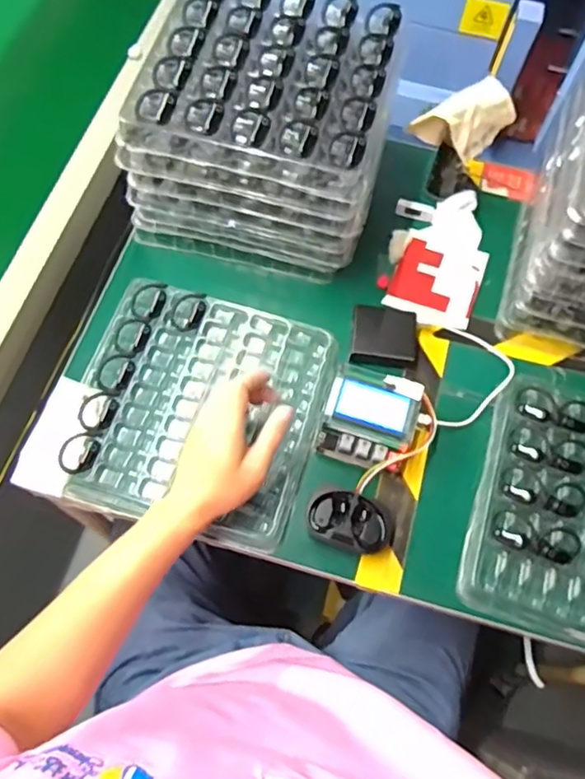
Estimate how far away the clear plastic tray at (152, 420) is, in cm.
66.2
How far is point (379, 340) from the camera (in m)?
0.694
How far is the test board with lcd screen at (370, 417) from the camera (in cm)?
64.8
